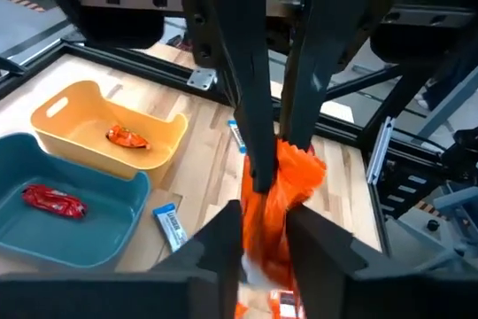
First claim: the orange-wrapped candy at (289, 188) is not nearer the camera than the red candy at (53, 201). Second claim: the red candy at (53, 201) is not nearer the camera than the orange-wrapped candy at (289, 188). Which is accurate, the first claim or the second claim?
The second claim.
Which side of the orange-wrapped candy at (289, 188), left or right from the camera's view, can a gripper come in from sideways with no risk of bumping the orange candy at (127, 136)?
Right.
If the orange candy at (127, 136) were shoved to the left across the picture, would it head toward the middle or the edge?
The edge.
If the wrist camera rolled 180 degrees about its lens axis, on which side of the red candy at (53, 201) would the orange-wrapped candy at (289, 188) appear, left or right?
Left.
